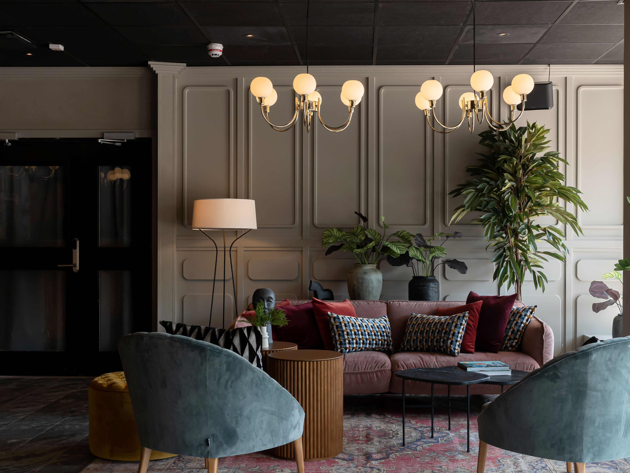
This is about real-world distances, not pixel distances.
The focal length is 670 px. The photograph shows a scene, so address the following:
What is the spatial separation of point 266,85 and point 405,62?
88.1 inches

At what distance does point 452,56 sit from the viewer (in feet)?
18.9

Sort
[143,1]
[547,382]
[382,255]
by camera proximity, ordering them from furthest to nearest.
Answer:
[382,255]
[143,1]
[547,382]

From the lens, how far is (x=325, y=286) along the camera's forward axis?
20.3 ft

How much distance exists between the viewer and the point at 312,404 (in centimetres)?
361

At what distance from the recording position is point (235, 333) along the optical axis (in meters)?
3.64

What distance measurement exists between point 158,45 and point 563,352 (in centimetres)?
450

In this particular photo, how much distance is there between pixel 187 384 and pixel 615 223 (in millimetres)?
4586

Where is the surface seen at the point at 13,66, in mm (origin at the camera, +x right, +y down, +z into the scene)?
(-2766, -1569, 6328)

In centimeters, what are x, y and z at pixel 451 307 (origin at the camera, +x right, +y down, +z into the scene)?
(105, 54, 505)

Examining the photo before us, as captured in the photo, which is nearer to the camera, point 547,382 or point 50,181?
point 547,382

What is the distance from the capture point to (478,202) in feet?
18.5

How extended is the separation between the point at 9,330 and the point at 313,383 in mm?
4144

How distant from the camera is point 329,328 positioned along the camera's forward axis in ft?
16.0

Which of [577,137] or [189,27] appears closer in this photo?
[189,27]

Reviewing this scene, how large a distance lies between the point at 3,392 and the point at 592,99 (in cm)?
573

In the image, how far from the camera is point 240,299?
6265 mm

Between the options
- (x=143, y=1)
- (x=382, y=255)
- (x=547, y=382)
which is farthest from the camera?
(x=382, y=255)

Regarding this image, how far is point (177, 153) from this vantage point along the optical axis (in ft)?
20.6

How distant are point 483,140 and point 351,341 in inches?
91.4

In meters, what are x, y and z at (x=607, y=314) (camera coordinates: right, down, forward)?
(2.68, 0.71, 5.96)

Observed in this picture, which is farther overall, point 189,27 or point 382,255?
point 382,255

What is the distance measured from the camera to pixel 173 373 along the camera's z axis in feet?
9.45
